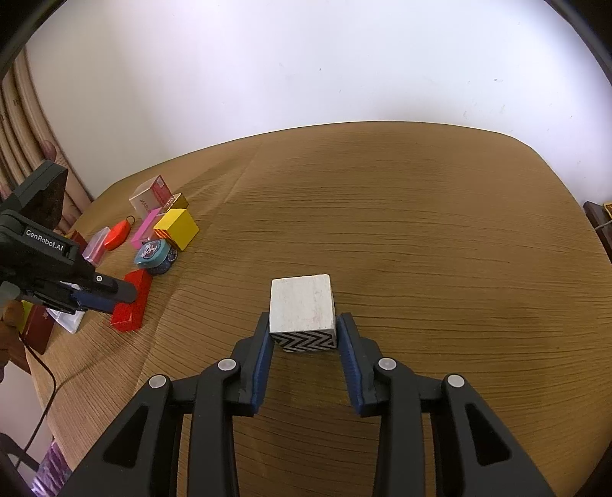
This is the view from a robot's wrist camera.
If the red block at column 126, row 318 and the white cube at column 302, row 316 swapped places, which way would the white cube at column 302, row 316 have to move across the image, left or right?
Answer:
Left.
After rotating this photo by 360 degrees, is the white cube at column 302, row 316 to the left or right of the red block at column 126, row 318?
Answer:
Right.
